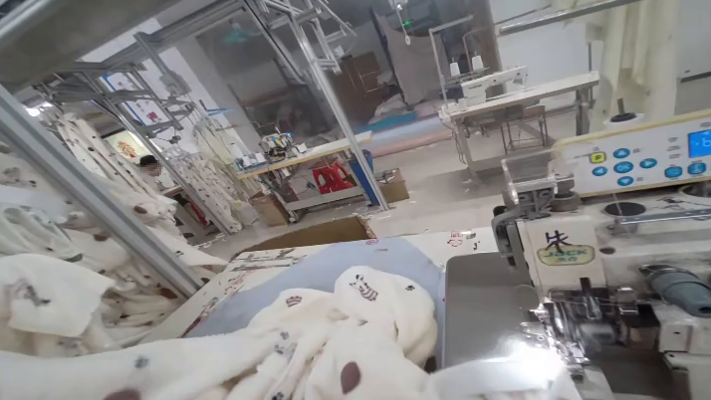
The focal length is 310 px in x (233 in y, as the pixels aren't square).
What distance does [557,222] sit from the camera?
0.700 ft

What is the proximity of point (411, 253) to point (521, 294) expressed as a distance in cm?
40.0

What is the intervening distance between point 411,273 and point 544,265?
1.116 ft

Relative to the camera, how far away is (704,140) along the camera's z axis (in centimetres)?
22.8

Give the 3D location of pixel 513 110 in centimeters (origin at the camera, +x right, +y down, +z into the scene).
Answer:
(114.1, -85.8, 231.5)

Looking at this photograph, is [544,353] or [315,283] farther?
[315,283]

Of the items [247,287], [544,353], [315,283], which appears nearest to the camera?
[544,353]

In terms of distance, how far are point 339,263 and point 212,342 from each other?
0.36 metres

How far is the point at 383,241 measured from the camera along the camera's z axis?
0.72 metres

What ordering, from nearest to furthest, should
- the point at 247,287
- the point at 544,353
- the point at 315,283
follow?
the point at 544,353, the point at 315,283, the point at 247,287

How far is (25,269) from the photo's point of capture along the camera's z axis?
0.33m

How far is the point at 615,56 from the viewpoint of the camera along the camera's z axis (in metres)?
0.83

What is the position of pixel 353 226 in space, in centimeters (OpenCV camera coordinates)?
(-1.0, 14.2, 126.7)

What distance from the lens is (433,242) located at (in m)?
0.65

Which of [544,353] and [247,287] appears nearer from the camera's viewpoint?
[544,353]

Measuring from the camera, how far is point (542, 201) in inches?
8.11

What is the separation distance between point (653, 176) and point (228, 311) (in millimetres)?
695

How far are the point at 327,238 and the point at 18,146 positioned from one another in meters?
0.87

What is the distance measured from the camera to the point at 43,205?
39.7 centimetres

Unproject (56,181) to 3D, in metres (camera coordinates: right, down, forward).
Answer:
(-0.580, -0.048, 0.604)

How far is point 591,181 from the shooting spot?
10.21 inches

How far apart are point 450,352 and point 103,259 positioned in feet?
2.44
